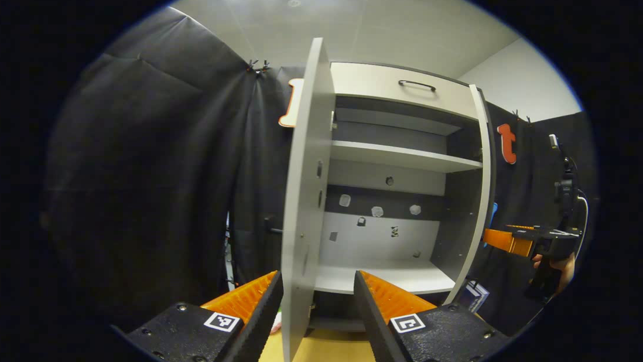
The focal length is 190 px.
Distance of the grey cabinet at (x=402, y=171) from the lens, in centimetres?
69.9 cm.
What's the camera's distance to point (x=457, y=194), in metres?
0.571 m.
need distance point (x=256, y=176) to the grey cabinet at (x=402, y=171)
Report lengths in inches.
roughly 25.4 in
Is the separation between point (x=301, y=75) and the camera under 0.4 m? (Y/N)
N
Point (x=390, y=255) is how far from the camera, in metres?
Close to 0.701 m.
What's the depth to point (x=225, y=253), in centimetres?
Depth: 83.4 cm.
